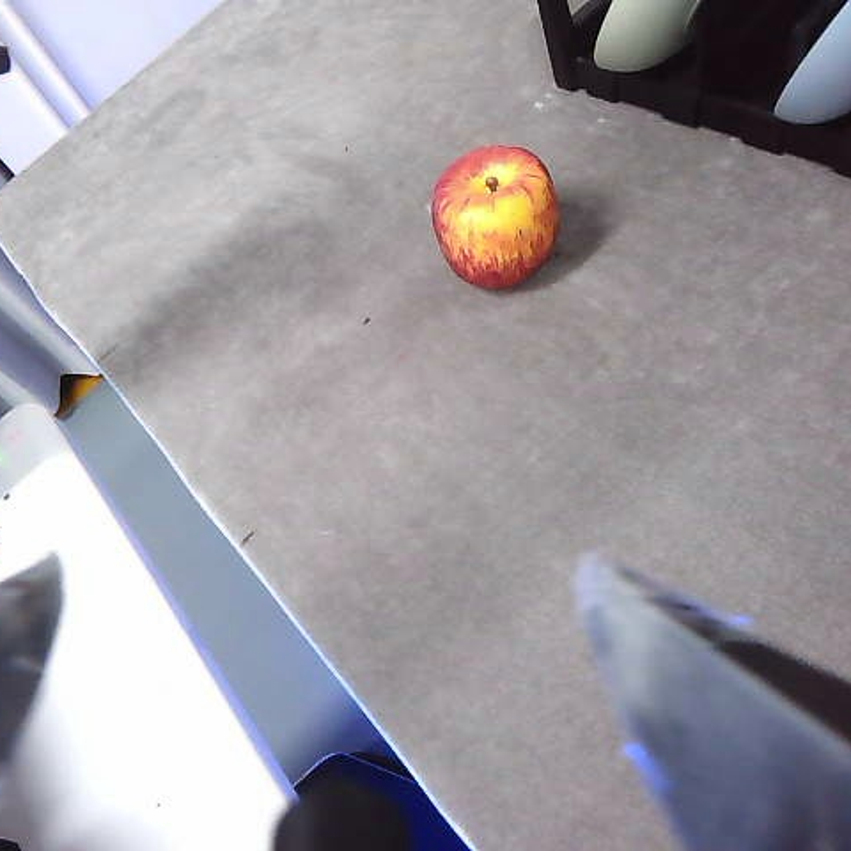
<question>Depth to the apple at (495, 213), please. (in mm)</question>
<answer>428mm.</answer>
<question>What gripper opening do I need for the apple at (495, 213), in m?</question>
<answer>0.070m.</answer>
